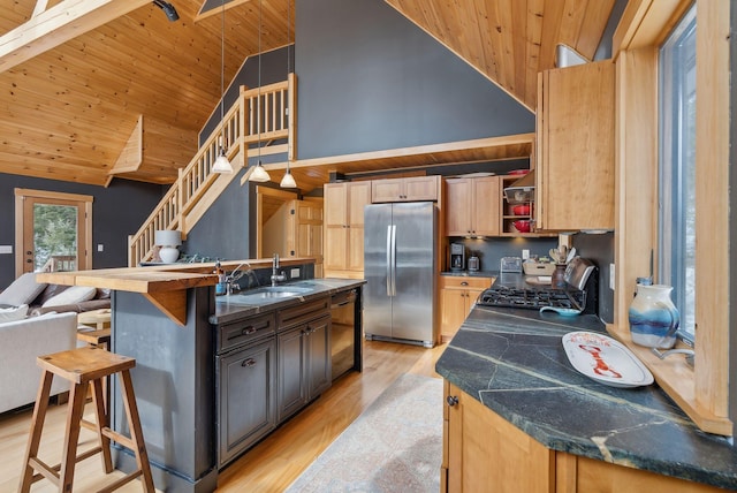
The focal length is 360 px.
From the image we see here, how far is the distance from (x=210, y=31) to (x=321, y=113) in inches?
116

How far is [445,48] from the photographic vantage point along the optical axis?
451 centimetres

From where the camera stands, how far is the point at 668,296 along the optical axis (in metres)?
1.21

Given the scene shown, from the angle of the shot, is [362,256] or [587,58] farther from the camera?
[362,256]

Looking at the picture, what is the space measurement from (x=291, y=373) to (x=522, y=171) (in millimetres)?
3514

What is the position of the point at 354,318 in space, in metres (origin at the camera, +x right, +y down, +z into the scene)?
(-0.14, 0.72, 3.55)

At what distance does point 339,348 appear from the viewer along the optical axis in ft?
10.8

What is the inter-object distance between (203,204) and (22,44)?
3150 mm

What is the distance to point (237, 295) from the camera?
262cm

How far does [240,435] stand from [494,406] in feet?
5.56

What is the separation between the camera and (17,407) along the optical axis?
8.39ft

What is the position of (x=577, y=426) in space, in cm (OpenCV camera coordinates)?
(47, 41, 80)

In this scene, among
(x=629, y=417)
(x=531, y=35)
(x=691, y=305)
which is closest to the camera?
(x=629, y=417)

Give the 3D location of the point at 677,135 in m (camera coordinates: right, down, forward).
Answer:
(1.17, -0.42, 1.35)

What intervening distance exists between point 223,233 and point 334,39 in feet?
11.4

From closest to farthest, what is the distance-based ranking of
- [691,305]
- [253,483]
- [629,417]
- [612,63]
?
[629,417]
[691,305]
[612,63]
[253,483]

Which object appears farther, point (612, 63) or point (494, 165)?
point (494, 165)

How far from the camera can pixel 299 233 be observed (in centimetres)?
659

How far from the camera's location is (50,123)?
5.71m

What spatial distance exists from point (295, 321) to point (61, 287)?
363cm

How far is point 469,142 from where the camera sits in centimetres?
434

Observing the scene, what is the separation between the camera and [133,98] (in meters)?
6.32
